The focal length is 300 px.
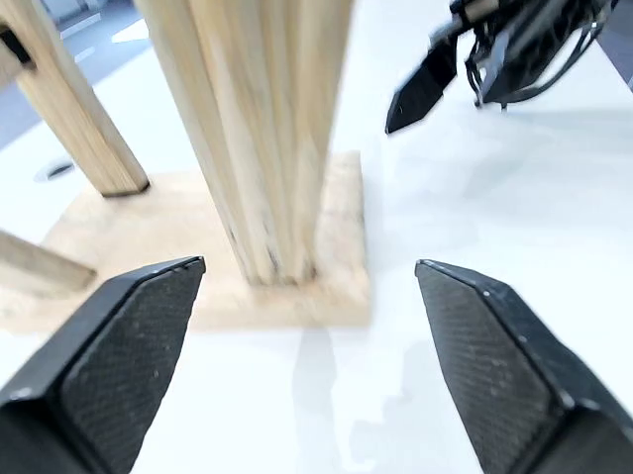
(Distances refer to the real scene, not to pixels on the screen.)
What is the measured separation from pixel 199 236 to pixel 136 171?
0.09 metres

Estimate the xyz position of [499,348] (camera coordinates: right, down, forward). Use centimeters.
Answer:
(3.6, 2.2, 5.7)

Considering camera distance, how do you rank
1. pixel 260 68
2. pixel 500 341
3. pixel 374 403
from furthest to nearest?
pixel 374 403 → pixel 260 68 → pixel 500 341

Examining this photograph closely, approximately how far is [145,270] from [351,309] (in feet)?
0.33

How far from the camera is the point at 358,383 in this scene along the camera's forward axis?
0.488ft

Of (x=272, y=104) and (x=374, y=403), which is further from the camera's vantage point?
(x=374, y=403)

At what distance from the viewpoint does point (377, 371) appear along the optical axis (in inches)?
5.97

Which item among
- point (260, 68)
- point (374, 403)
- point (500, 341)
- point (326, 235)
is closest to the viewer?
point (500, 341)

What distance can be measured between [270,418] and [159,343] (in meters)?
0.10

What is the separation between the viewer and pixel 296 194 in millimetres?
118

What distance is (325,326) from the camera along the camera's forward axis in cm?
16.9

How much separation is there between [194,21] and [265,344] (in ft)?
0.48

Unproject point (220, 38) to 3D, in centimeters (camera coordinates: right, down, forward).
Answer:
(-2.3, -4.8, 7.5)

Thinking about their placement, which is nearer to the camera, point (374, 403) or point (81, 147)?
point (374, 403)

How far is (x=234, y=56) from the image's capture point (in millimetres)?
78

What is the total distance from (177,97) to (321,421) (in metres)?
0.14

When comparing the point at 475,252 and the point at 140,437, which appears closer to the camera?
the point at 140,437

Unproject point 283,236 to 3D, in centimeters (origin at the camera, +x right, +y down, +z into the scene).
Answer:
(-1.5, 0.0, 13.4)

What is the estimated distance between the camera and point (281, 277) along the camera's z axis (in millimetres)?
158

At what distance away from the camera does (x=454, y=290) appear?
0.07m

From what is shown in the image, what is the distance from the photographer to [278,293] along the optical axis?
0.520 feet

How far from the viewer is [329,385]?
14.9cm

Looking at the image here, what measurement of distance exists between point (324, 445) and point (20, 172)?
1.415 feet
